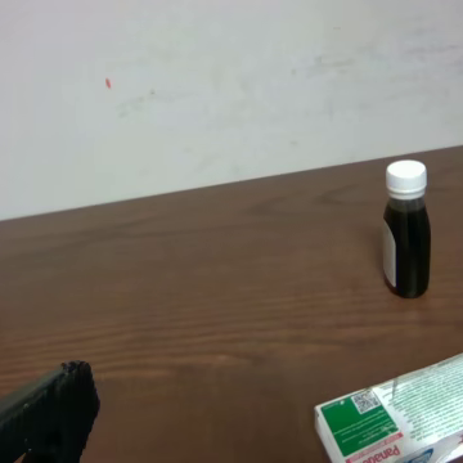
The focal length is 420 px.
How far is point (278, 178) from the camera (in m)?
0.61
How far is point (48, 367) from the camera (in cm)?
35.4
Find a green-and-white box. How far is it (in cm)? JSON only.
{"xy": [416, 405], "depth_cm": 23.7}
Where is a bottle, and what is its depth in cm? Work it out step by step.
Pixel: (407, 232)
Opposite edges: (382, 228), (430, 228)
Span in pixels = 430 - 382 = 48 px
Actual span ≈ 3.7 cm
Depth = focal length * actual span / span in pixels = 420 * 3.7 / 48 = 32.4 cm
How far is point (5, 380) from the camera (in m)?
0.35
